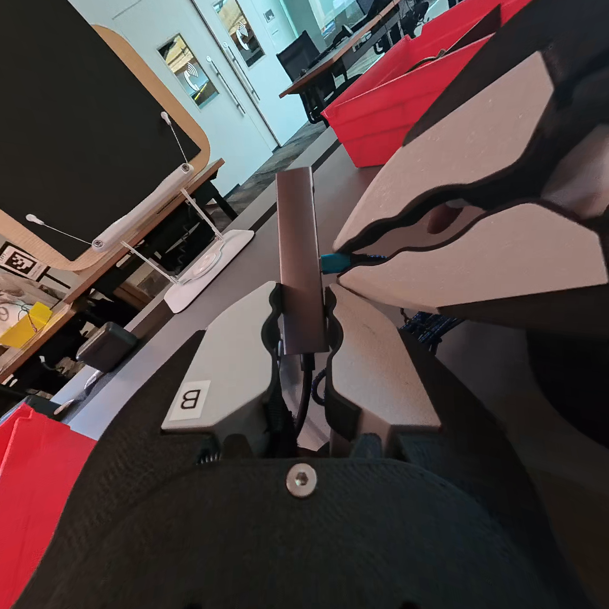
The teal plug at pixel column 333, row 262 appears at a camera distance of 13.1 cm.
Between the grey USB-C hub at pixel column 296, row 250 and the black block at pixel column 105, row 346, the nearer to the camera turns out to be the grey USB-C hub.
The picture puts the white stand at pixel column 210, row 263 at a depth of 53.0 cm.
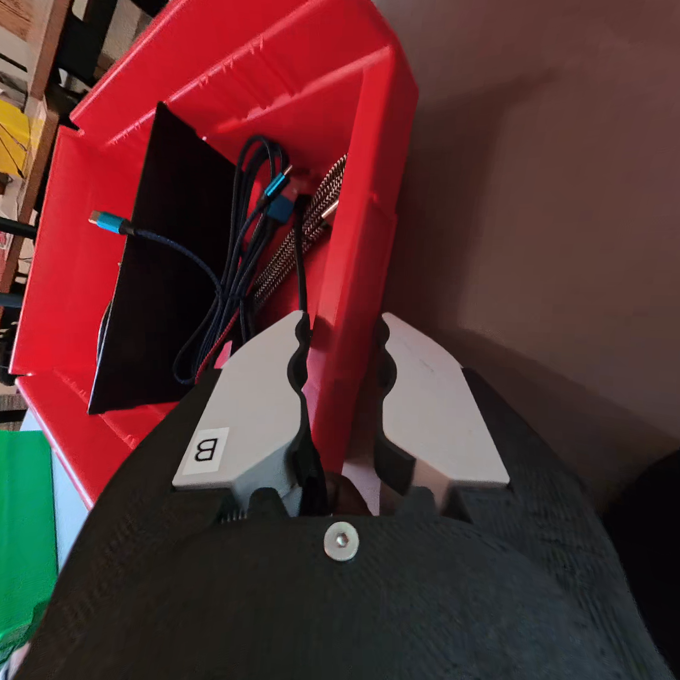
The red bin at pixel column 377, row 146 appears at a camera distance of 12.2 cm.
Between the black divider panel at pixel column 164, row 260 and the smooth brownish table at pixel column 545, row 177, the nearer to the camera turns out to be the smooth brownish table.
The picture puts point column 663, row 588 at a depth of 8.2 cm.
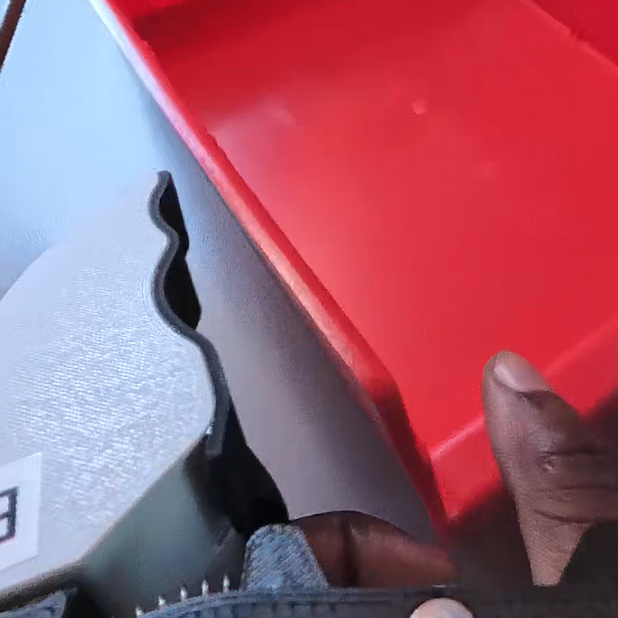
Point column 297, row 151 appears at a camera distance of 26.1 cm.
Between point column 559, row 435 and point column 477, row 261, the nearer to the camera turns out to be point column 559, row 435.
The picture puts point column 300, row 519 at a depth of 6.5 cm.
